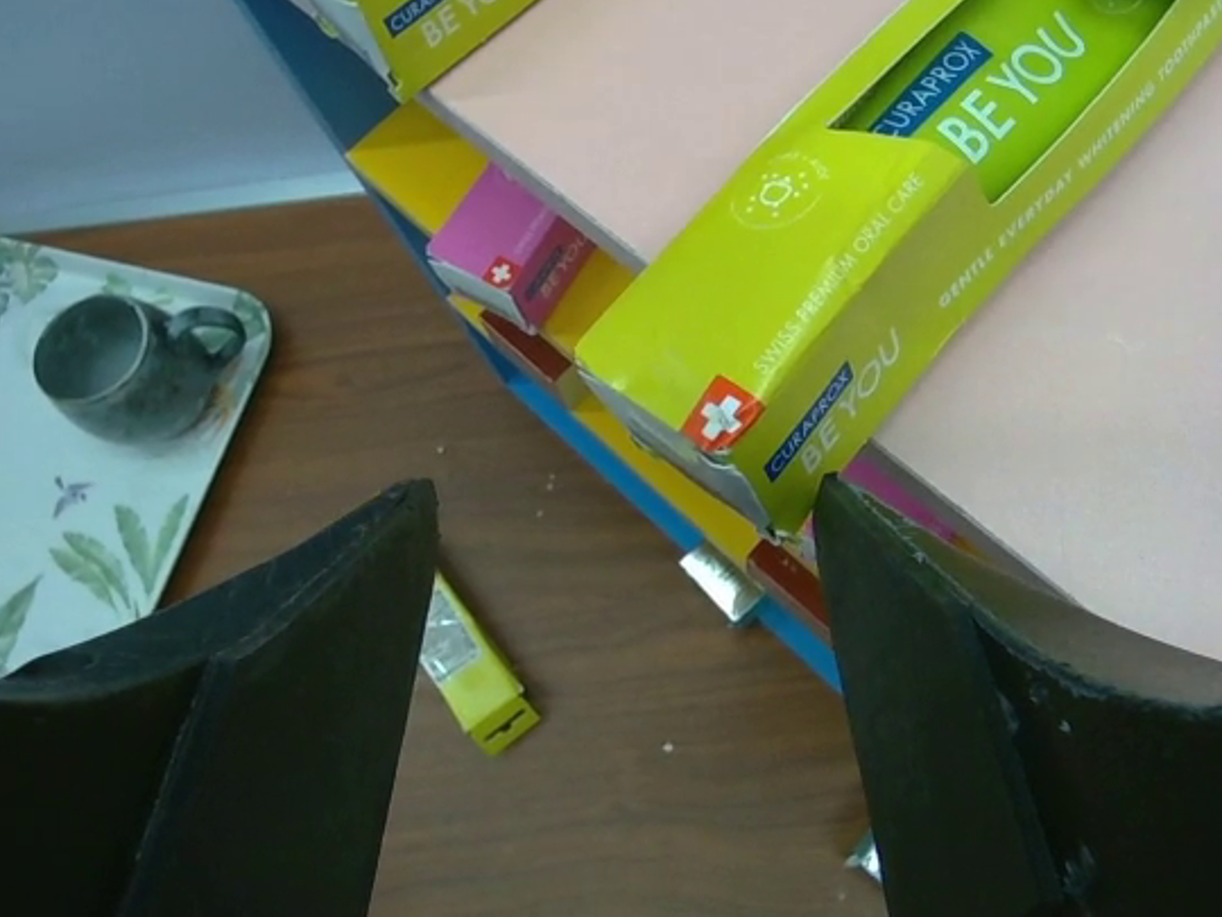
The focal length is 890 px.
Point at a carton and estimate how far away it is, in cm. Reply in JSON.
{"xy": [761, 349], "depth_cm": 13.1}
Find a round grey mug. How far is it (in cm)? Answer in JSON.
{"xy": [127, 367], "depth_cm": 60.3}
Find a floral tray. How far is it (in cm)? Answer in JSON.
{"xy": [37, 533], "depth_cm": 62.5}
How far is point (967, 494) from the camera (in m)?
0.158
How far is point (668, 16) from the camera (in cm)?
20.6
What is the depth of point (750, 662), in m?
0.539
